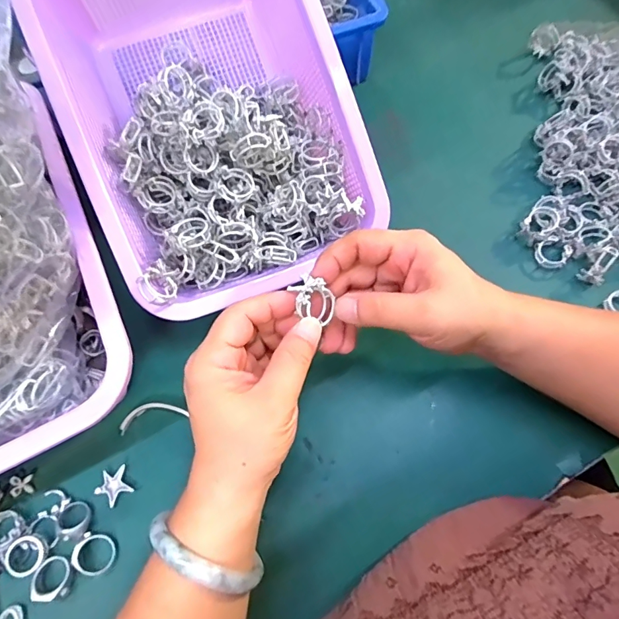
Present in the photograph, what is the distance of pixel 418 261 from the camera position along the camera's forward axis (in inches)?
9.87

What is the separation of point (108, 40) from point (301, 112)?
0.169m

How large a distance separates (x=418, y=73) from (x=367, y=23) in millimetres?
104

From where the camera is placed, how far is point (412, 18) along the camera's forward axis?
1.564ft

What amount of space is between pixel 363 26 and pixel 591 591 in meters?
0.431

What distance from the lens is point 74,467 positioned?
308 mm

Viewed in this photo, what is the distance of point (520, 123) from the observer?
0.420m

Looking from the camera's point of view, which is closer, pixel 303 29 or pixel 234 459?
pixel 234 459

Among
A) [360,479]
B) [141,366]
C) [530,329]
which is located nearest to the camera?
[530,329]

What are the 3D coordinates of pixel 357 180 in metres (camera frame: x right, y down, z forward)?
(0.037, -0.098, 0.321)

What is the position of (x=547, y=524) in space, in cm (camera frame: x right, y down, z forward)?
(12.5, 11.2, 22.7)

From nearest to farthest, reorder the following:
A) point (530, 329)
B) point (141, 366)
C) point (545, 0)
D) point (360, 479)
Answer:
point (530, 329), point (360, 479), point (141, 366), point (545, 0)

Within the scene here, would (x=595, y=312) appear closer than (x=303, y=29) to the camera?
Yes

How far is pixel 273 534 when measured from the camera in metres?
0.286

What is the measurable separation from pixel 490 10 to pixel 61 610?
68.6 cm

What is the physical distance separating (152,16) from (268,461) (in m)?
0.358

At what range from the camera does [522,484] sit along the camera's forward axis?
30.1 centimetres

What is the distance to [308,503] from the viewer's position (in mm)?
296

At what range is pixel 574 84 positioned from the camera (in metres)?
0.407

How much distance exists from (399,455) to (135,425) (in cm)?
19.4

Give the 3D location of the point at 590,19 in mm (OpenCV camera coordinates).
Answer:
(318, -328, 471)

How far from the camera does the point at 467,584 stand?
0.688 ft

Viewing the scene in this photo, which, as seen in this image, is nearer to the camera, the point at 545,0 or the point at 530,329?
the point at 530,329
